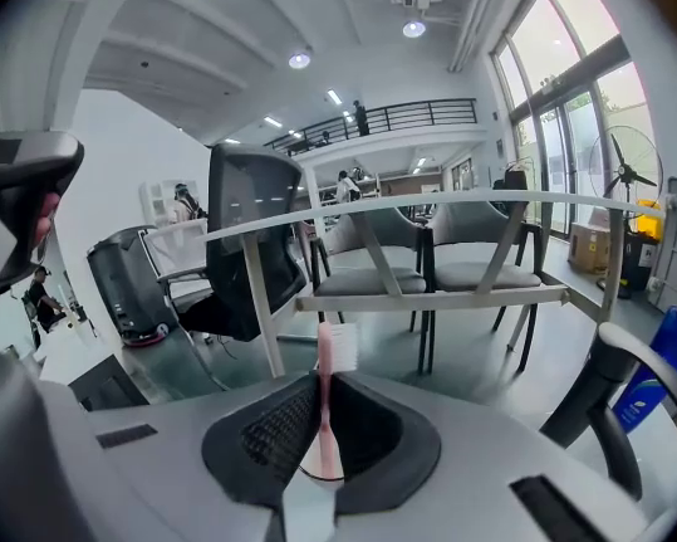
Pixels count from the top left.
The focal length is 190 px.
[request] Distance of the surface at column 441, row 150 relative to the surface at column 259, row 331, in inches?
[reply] 231.0 in.
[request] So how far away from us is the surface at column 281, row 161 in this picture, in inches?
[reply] 23.3 in.
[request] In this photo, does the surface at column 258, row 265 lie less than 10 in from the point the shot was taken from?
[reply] No.
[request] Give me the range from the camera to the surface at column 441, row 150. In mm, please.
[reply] 4268 mm.
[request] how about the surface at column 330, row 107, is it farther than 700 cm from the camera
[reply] No.
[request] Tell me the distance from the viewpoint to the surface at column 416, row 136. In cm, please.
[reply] 393.0 cm.
